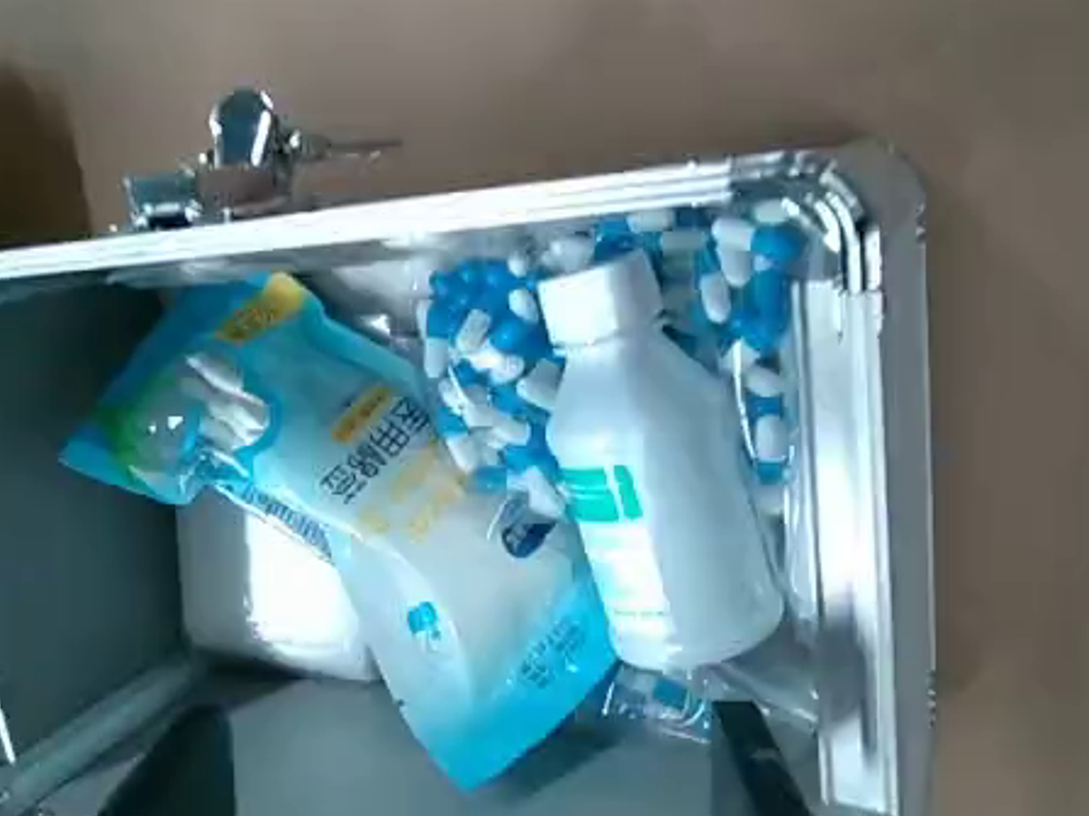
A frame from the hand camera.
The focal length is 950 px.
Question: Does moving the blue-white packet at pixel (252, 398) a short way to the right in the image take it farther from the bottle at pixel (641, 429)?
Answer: No.

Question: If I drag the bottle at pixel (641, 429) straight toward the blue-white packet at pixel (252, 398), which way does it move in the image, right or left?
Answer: Left.

